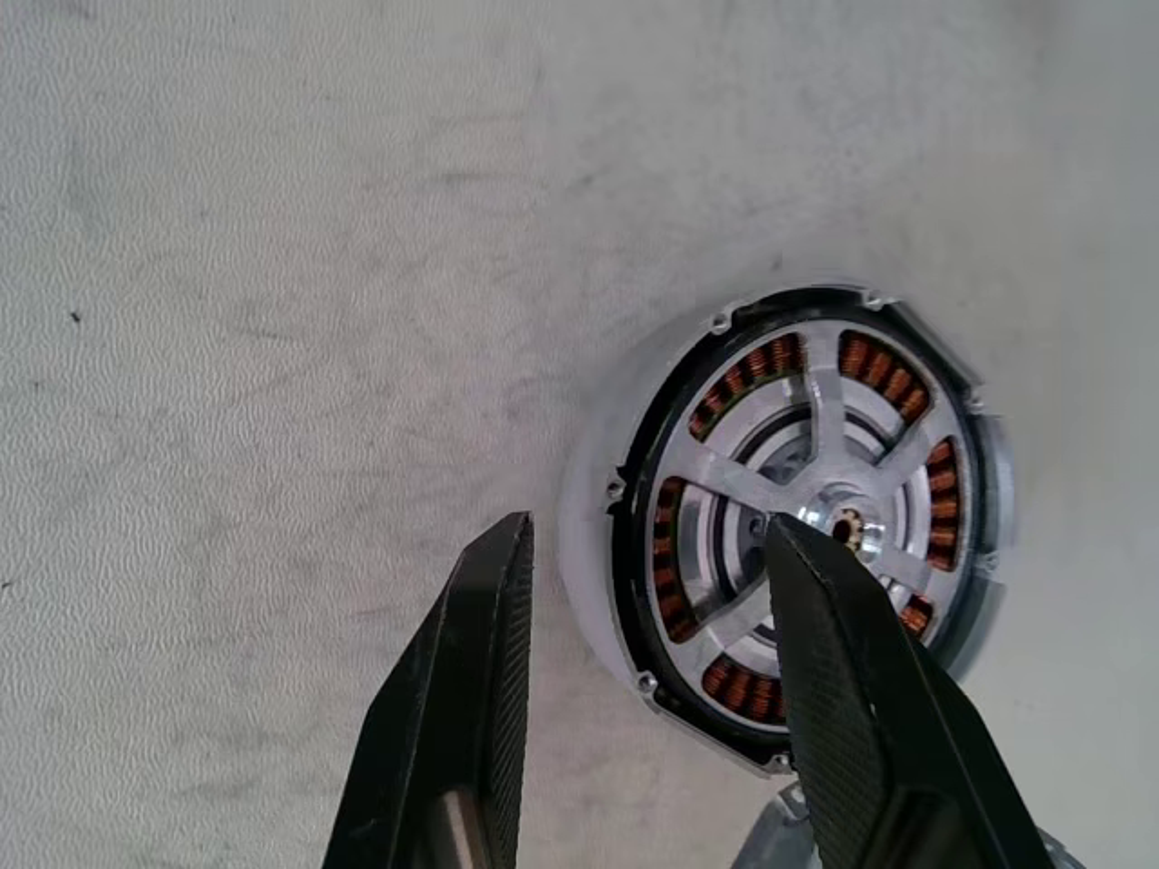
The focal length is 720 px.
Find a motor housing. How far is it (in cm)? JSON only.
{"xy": [607, 545], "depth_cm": 13.7}
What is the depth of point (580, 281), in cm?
15.5
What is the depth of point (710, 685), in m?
0.125
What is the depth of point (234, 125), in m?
0.131
